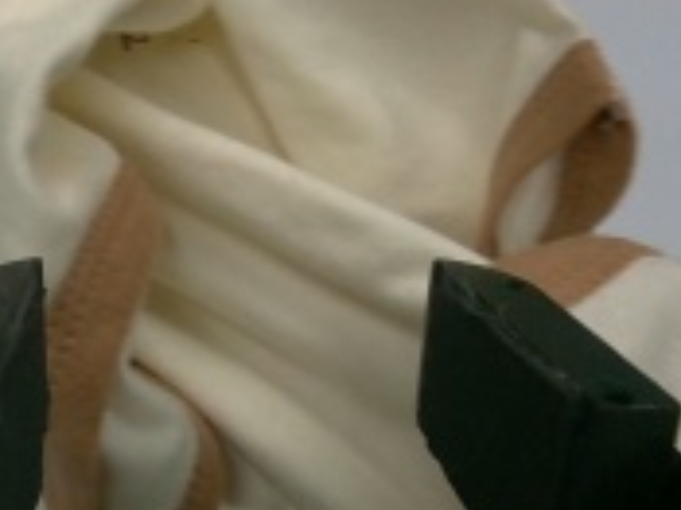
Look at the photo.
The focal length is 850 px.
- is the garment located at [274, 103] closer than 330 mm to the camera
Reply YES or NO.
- YES
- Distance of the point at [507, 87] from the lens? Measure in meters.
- Depth: 0.158 m.
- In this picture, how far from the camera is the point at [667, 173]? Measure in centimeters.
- The camera is 22.9 cm from the point at [667, 173].
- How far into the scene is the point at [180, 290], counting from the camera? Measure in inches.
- Roughly 5.7 in from the viewpoint.
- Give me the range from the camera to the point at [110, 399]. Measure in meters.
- Depth: 0.115 m.
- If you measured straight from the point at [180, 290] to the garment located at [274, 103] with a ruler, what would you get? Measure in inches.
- About 1.8 in, straight-line.
